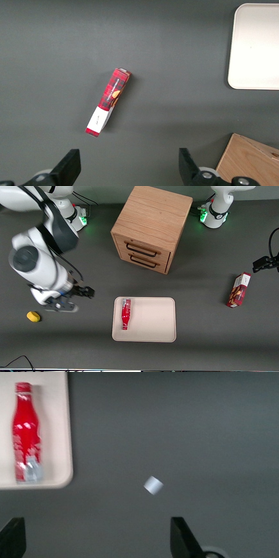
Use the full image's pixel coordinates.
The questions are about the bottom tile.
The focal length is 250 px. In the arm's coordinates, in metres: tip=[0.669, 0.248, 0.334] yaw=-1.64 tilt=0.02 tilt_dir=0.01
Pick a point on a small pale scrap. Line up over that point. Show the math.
Small pale scrap: at (153, 485)
Spot straight below the gripper: (107, 445)
Offset right in the picture ~ 0.092 m
Offset up in the picture ~ -0.085 m
Picture right, in the arm's axes = (cos(yaw), sin(yaw)) = (cos(-1.64), sin(-1.64)) = (-0.069, -0.998)
Picture up, in the arm's axes = (-sin(yaw), cos(yaw)) = (0.998, -0.069)
Move = offset right * picture right + offset up * picture up = 0.092 * (-0.069, -0.998) + (-0.085) * (0.998, -0.069) = (-0.091, -0.086) m
Goal = tip + move = (0.669, 0.248) + (-0.091, -0.086) = (0.578, 0.162) m
Length of the move = sqrt((-0.091)**2 + (-0.086)**2) = 0.125 m
Lined up before moving (within 0.02 m)? 0.125 >= 0.02, so no
